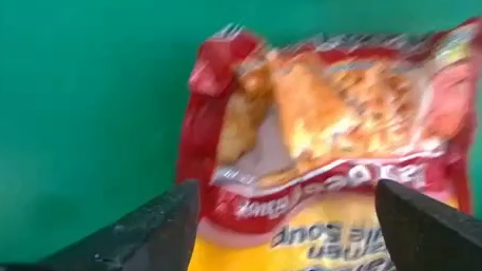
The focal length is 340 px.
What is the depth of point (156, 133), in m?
0.133
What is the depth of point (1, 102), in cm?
11.7
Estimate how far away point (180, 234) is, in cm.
8.6
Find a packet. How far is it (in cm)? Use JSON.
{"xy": [324, 115], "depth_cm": 10.8}
